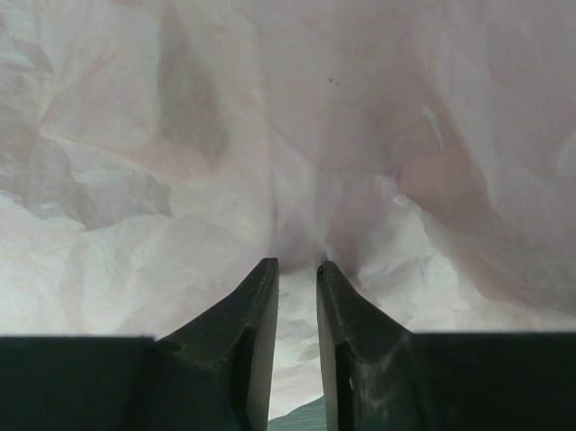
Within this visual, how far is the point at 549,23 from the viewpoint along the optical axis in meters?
0.13

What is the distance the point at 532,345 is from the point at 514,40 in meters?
0.13

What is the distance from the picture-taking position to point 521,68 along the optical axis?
0.13 meters

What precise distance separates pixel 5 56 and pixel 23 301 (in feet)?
0.32

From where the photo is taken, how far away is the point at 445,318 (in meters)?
0.17

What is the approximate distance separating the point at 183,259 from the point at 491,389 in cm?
14.7

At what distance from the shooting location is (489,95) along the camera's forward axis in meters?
0.14

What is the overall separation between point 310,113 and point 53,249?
109 mm

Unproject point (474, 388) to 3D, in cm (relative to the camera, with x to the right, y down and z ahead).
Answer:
(1.4, 1.3, 3.1)

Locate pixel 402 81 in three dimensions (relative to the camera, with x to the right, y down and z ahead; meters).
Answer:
(0.037, -0.043, 0.136)

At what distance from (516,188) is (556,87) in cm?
3.6

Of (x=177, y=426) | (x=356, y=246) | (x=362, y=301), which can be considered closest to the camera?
(x=177, y=426)

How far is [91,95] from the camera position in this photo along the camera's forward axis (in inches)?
5.48

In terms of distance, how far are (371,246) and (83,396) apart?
0.435 feet

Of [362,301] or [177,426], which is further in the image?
[362,301]

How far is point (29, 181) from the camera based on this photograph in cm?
14.9

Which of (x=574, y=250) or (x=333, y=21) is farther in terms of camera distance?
(x=574, y=250)

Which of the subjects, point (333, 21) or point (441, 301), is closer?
point (333, 21)

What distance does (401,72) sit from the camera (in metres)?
0.14

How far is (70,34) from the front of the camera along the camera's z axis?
132 millimetres

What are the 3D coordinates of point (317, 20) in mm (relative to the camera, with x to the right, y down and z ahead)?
(9, -59, 128)

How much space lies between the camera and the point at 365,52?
132 millimetres

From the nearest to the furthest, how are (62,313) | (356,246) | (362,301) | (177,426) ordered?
(177,426) → (362,301) → (356,246) → (62,313)
